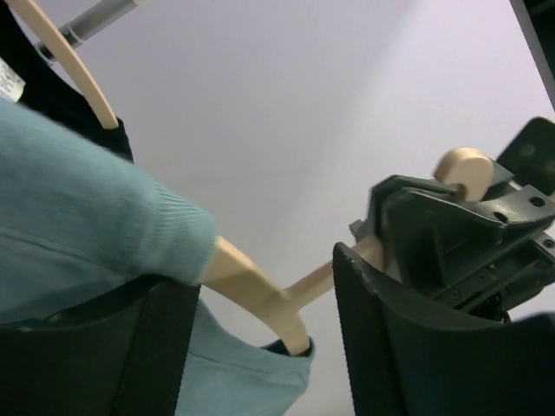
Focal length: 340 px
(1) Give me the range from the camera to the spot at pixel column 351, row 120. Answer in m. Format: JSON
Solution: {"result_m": 0.660}
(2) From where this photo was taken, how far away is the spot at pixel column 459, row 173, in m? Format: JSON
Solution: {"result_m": 0.155}
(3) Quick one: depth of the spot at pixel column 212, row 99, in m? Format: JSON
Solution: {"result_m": 0.655}
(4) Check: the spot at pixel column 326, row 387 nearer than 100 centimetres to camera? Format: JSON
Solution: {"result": true}
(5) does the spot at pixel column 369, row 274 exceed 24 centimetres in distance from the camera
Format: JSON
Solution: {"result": false}
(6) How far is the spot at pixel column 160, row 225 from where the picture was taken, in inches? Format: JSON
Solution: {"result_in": 3.9}
